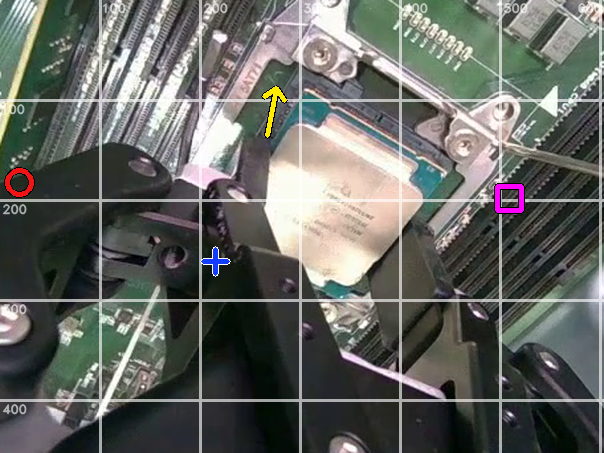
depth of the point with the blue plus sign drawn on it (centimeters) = 9.9
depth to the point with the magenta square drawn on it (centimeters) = 15.8
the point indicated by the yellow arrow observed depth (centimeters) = 14.1
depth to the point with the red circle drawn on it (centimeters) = 8.3
